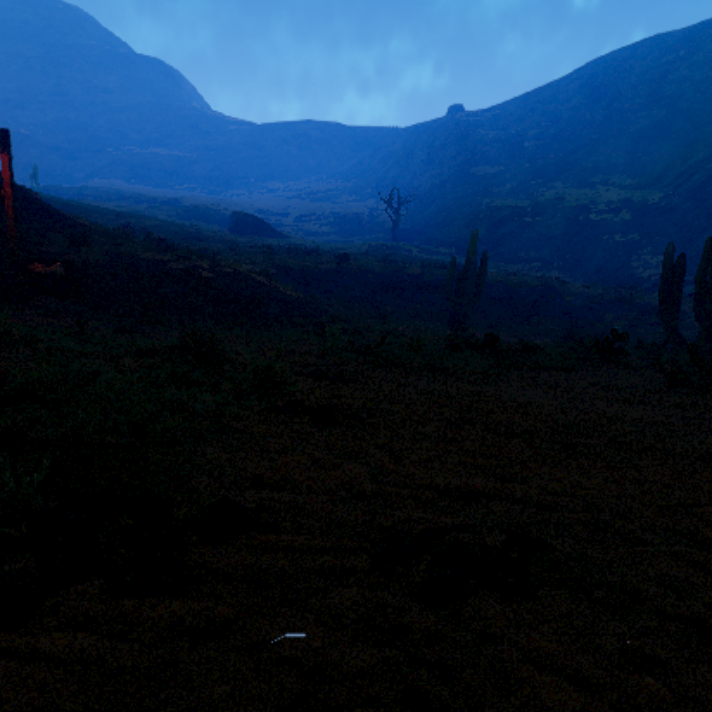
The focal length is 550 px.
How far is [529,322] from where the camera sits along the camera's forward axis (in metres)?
30.4

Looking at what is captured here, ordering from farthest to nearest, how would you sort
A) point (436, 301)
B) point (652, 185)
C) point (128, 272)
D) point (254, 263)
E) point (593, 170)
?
point (593, 170)
point (652, 185)
point (436, 301)
point (254, 263)
point (128, 272)

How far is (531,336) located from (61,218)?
19.8 m

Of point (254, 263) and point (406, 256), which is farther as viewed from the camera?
point (406, 256)

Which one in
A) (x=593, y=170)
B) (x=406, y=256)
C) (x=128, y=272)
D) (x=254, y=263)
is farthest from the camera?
(x=593, y=170)

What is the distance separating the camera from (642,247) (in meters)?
51.8

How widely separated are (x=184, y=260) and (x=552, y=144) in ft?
241

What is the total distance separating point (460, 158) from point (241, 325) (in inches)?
2942

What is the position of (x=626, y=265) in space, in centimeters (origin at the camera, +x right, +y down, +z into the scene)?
(2132, -700, 4908)

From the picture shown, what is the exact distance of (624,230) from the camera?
54.8m

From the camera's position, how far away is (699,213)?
174 feet

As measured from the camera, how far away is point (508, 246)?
5692cm

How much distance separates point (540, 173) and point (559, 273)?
28.5 meters

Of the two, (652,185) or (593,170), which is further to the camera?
(593,170)

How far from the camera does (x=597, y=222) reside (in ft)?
186

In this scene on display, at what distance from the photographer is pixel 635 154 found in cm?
7409

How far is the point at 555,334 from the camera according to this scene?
27.1m

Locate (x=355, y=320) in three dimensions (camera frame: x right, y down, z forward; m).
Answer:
(-0.13, -1.26, 20.85)

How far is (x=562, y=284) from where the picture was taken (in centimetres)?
3602

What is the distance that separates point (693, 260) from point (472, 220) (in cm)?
2314

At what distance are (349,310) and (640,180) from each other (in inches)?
2080

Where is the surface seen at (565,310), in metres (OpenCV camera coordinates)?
(10.91, -2.28, 31.67)

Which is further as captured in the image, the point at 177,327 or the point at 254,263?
the point at 254,263
